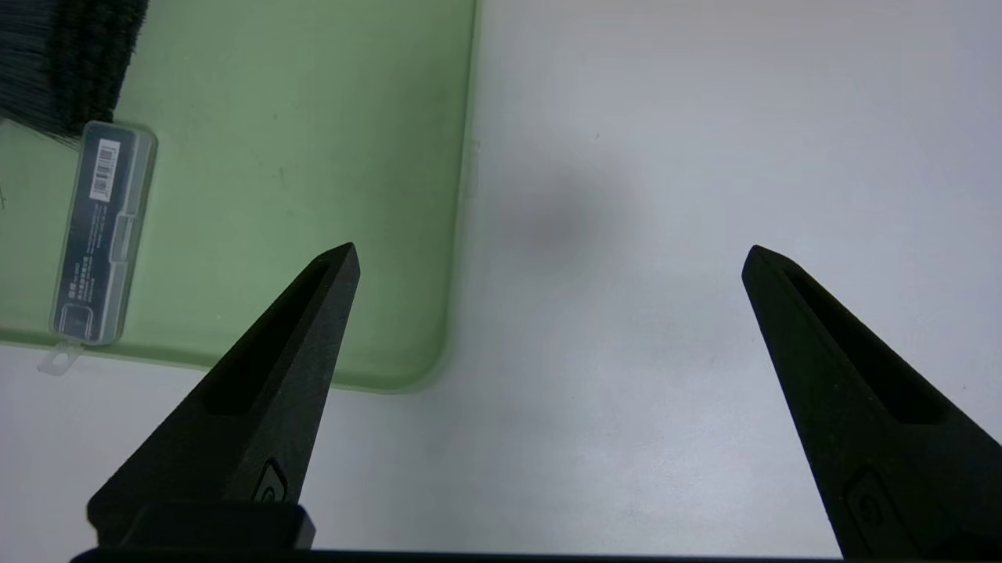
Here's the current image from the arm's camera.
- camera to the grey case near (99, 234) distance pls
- 28.4 cm.
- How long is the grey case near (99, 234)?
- 12.7 cm.
